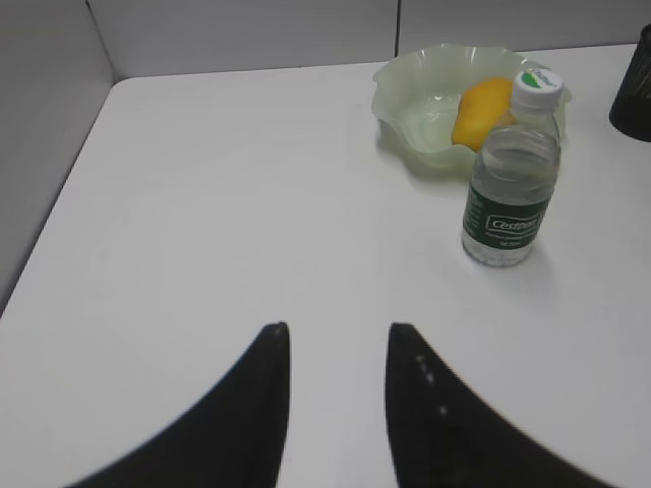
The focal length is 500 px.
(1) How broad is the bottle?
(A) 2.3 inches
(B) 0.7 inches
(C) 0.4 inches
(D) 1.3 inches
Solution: A
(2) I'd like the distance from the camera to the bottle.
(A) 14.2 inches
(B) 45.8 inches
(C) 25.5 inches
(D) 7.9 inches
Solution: A
